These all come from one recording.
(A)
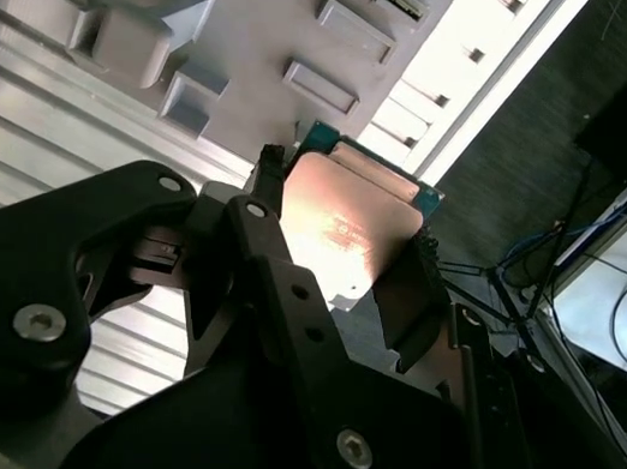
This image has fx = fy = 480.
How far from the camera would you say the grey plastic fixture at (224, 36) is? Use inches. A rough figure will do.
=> 14 inches.
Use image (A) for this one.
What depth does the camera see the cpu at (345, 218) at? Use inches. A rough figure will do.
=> 6 inches.
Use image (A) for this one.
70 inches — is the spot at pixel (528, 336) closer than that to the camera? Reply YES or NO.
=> YES.
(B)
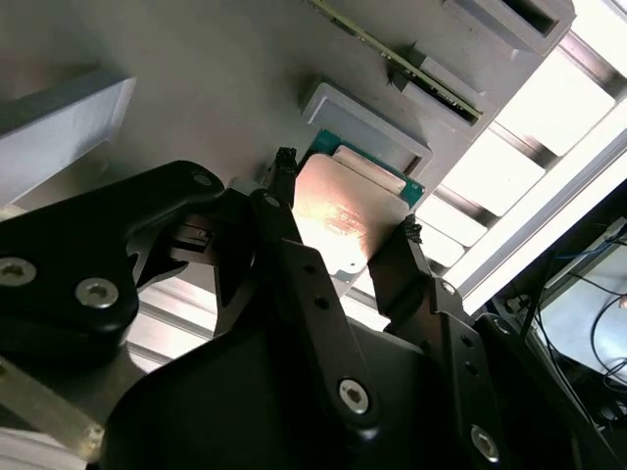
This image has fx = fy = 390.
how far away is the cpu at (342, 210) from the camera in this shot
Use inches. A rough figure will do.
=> 6 inches.
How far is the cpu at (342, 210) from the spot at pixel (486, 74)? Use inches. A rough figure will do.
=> 3 inches.
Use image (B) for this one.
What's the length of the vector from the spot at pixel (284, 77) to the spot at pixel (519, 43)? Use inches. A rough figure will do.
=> 4 inches.
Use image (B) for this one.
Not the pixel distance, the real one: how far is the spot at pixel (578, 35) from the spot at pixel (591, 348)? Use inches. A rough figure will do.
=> 58 inches.
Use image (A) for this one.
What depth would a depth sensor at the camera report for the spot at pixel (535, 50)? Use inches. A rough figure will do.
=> 14 inches.
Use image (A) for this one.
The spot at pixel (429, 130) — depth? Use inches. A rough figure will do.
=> 15 inches.
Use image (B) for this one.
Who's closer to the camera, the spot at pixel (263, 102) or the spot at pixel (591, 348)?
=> The spot at pixel (263, 102).
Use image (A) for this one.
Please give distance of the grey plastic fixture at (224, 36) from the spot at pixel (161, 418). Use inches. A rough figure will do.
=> 13 inches.
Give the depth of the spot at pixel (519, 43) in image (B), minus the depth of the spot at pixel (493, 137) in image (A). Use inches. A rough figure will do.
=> -45 inches.
